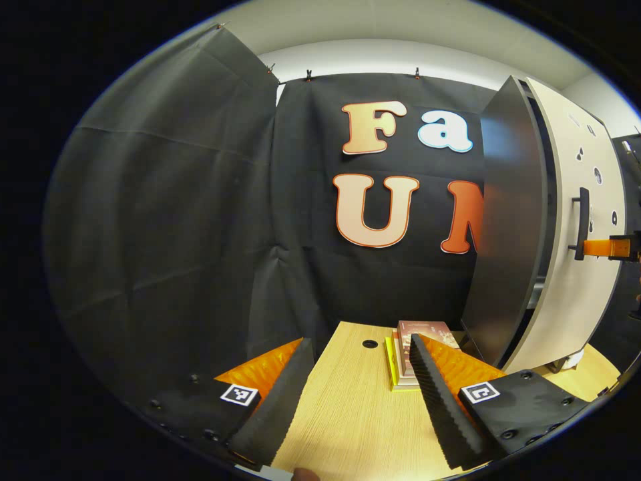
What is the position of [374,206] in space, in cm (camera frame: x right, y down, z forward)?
(20.9, -15.3, 80.1)

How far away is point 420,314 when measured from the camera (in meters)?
0.78

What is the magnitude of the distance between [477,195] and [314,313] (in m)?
0.93

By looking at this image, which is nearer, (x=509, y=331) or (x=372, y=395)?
(x=509, y=331)

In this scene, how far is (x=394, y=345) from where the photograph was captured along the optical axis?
22.80 inches

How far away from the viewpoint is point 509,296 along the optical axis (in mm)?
334

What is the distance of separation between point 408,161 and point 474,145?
31.6 cm

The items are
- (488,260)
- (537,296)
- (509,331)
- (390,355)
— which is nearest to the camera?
(537,296)

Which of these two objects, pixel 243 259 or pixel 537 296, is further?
pixel 243 259

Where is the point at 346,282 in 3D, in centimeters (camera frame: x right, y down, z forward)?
(11.0, 20.7, 89.2)

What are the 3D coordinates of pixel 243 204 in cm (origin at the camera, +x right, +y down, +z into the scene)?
(-28.8, -15.0, 74.4)

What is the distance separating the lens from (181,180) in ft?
1.57

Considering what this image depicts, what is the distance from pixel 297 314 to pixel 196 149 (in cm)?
87.4

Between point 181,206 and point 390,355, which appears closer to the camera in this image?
point 181,206

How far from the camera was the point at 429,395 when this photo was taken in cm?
7.1

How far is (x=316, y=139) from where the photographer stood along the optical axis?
0.87 meters

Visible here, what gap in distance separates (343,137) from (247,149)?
1.324 feet

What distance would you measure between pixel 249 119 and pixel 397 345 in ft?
3.52

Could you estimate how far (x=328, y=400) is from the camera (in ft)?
1.33

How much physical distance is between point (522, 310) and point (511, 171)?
1.261 feet

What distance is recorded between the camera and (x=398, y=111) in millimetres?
728

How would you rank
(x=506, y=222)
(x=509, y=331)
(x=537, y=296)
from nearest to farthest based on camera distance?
(x=537, y=296)
(x=509, y=331)
(x=506, y=222)

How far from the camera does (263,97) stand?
73.8cm
